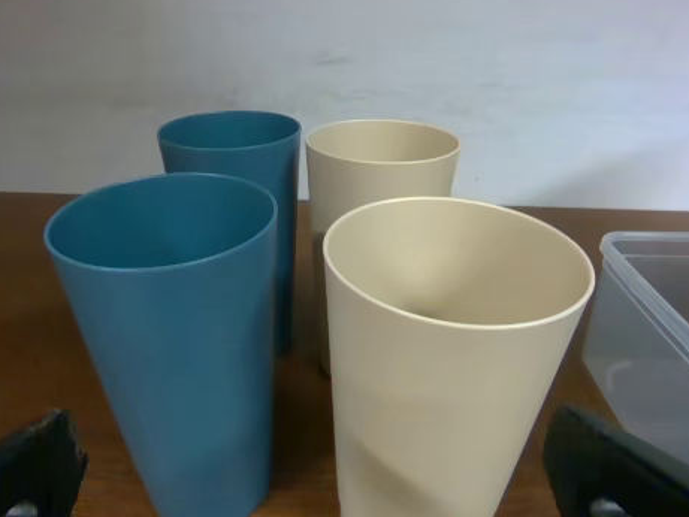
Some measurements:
[request] The spot at pixel (284,350): less than 8 inches from camera?
[a] No
[b] Yes
[reply] a
[request] Which of the two, the spot at pixel (157,360) or the spot at pixel (205,109), is further from the camera?
[a] the spot at pixel (205,109)
[b] the spot at pixel (157,360)
[reply] a
[request] Compared with the spot at pixel (171,23), is the spot at pixel (347,505) farther from the camera?
[a] Yes
[b] No
[reply] b
[request] Tell me the distance between the camera and the spot at pixel (553,148).
[a] 23 inches
[b] 42 inches
[reply] a
[request] Under 30 inches from the camera, the spot at pixel (615,121)?
[a] No
[b] Yes
[reply] b
